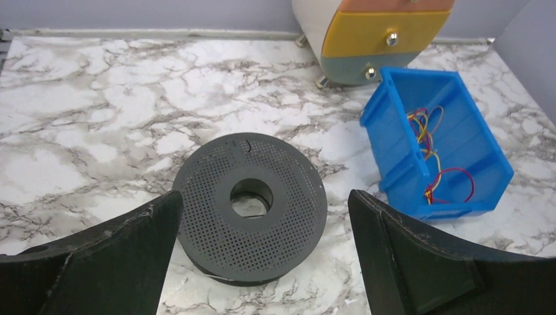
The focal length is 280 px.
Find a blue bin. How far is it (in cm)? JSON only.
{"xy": [412, 88], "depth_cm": 49.1}
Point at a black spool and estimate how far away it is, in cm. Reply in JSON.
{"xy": [246, 251], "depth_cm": 32.7}
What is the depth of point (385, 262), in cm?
10.1
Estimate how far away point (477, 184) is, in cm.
43.7
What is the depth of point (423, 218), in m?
0.427
